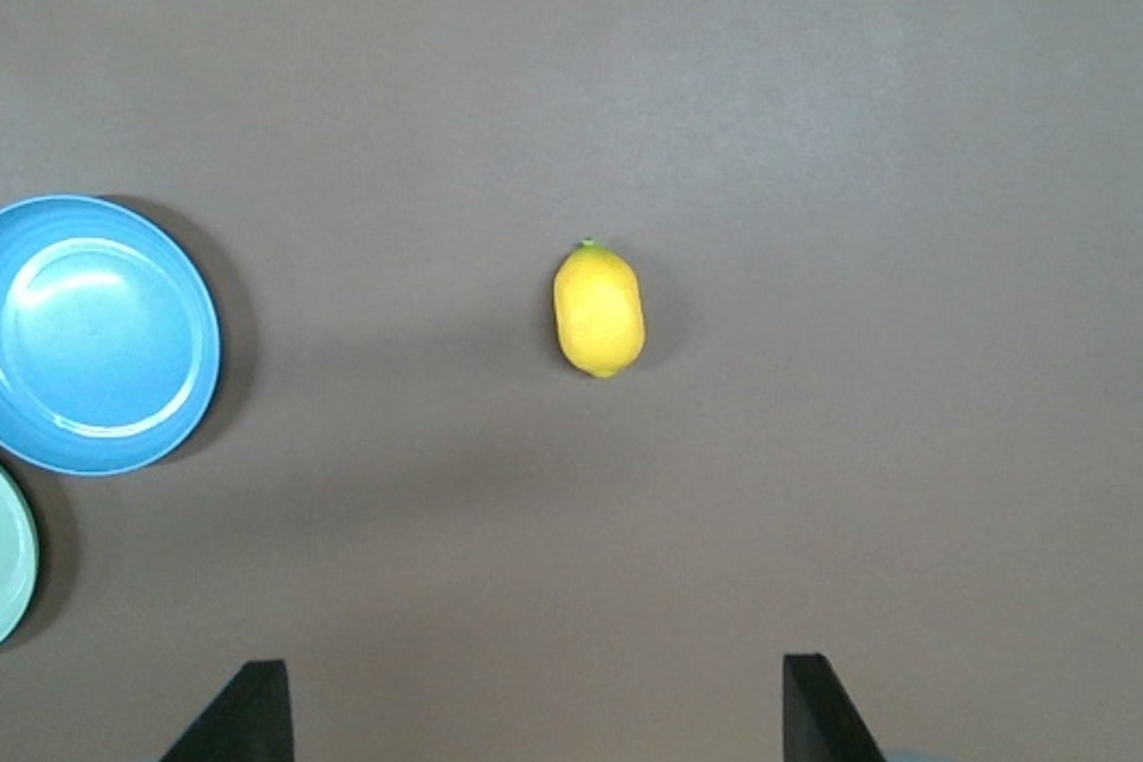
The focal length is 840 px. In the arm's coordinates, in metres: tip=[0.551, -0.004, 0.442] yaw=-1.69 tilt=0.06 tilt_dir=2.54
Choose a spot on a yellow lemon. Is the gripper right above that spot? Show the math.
Yellow lemon: pixel (600, 325)
Going straight down, the gripper lands at: (587, 353)
Error right in the picture ≈ 0.009 m
Error up in the picture ≈ 0.018 m
Picture right, in the arm's axes = (cos(yaw), sin(yaw)) = (cos(-1.69), sin(-1.69)) = (-0.119, -0.993)
Picture up, in the arm's axes = (-sin(yaw), cos(yaw)) = (0.993, -0.119)
Move = error right * picture right + error up * picture up = 0.009 * (-0.119, -0.993) + 0.018 * (0.993, -0.119) = (0.017, -0.011) m
Goal = tip + move = (0.551, -0.004) + (0.017, -0.011) = (0.568, -0.015) m
Length of the move = sqrt(0.017^2 + (-0.011)^2) = 0.02025 m
Lined up (within 0.02 m)? 0.02025 >= 0.02, so no
